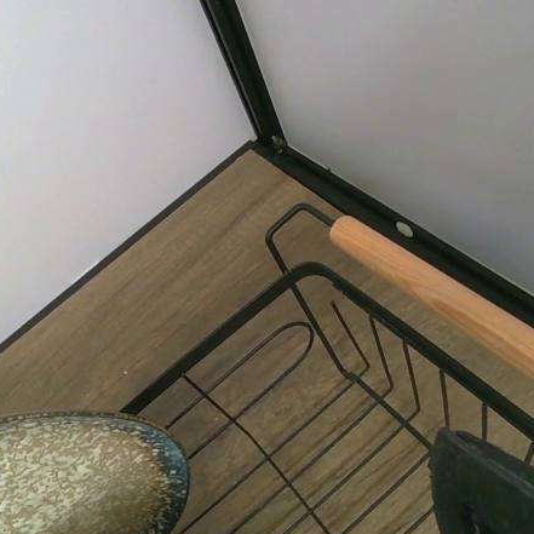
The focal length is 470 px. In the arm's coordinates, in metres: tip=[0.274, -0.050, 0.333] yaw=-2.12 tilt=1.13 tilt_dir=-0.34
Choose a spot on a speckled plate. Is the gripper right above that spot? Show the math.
Speckled plate: pixel (49, 484)
Where the gripper would land: below the picture
Gap right in the picture ≈ -0.174 m
Gap up in the picture ≈ 0.049 m
Picture right, in the arm's axes = (cos(yaw), sin(yaw)) = (cos(-2.12), sin(-2.12)) = (-0.522, -0.853)
Picture up, in the arm's axes = (-sin(yaw), cos(yaw)) = (0.853, -0.522)
Move = gap right * picture right + gap up * picture up = -0.174 * (-0.522, -0.853) + 0.049 * (0.853, -0.522) = (0.133, 0.123) m
Goal = tip + move = (0.274, -0.050) + (0.133, 0.123) = (0.407, 0.073) m
Length of the move = sqrt(0.133^2 + 0.123^2) = 0.181 m
Lined up (within 0.02 m)? 0.181 >= 0.02, so no
